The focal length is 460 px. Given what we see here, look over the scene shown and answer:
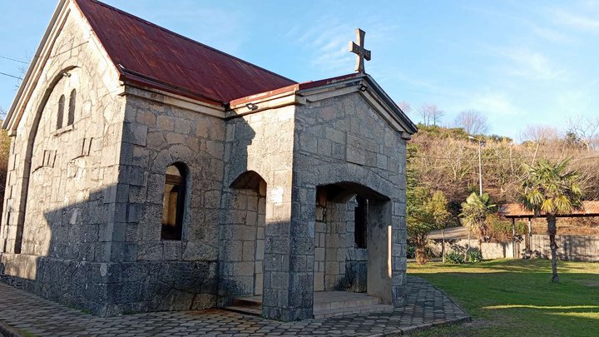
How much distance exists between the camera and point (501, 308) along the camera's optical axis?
375 inches

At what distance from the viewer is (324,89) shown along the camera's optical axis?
786 centimetres

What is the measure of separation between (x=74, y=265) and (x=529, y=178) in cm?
1689

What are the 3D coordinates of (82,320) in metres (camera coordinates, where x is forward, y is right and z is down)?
(6.52, -3.10, 2.18)

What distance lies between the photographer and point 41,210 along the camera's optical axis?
973 centimetres

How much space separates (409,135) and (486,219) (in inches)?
809

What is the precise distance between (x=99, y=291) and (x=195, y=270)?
1584 millimetres

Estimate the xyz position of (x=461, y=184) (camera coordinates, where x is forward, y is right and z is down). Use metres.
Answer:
(39.47, 13.99, 1.37)

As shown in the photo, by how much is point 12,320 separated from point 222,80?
5.97m

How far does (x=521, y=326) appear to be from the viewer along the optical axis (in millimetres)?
7441

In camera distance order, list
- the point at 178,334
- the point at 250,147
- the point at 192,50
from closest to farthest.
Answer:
the point at 178,334, the point at 250,147, the point at 192,50

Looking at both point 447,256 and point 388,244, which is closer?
point 388,244

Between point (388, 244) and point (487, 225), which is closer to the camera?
point (388, 244)

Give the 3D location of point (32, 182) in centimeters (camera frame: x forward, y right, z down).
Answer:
(1043, -609, 32)

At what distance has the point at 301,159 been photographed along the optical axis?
7.42 m

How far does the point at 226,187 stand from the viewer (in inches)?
333

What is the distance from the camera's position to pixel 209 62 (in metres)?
10.8

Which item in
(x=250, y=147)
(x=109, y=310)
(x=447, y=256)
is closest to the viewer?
(x=109, y=310)

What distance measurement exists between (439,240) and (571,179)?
11.9 m

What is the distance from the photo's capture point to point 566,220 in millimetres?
34031

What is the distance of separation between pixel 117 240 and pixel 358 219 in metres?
6.03

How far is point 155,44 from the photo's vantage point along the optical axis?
9688 millimetres
